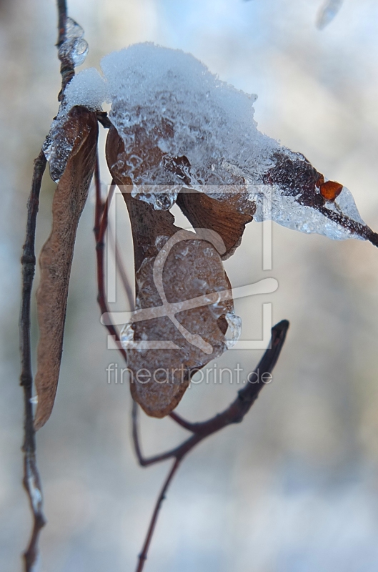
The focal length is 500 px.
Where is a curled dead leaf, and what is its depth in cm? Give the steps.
Pixel: (171, 299)
Edges: (153, 156), (177, 402)
Size in pixels = √((177 - 153)² + (402 - 156)²) = 247 px
Actual size ≈ 3.2 cm
Distance = focal length × actual size / size in pixels = 500 × 3.2 / 247 = 6.5 cm
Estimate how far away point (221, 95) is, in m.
0.065
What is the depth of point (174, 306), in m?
0.064
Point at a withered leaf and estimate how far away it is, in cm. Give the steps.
Pixel: (63, 255)
Edges: (37, 427), (83, 109)
Size in pixels = √((83 - 37)² + (427 - 109)²) = 321 px
Actual size ≈ 3.9 cm
Distance = focal length × actual size / size in pixels = 500 × 3.9 / 321 = 6.1 cm
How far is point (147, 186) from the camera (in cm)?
6.1
